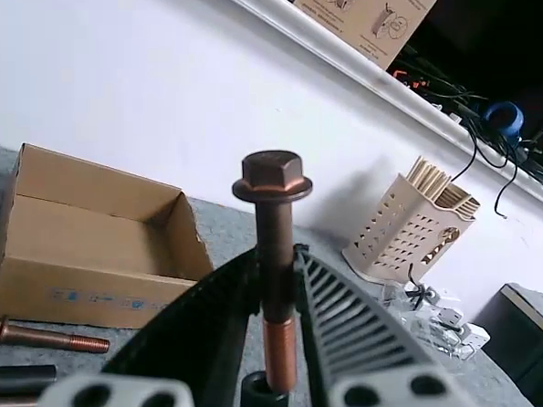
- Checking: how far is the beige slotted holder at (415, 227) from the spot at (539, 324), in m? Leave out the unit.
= 0.63
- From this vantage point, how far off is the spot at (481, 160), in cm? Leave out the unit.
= 76
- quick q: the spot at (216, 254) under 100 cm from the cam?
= yes
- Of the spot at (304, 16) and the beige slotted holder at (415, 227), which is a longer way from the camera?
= beige slotted holder at (415, 227)
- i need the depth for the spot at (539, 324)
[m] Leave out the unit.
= 1.02
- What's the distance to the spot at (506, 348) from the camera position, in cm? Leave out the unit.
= 107
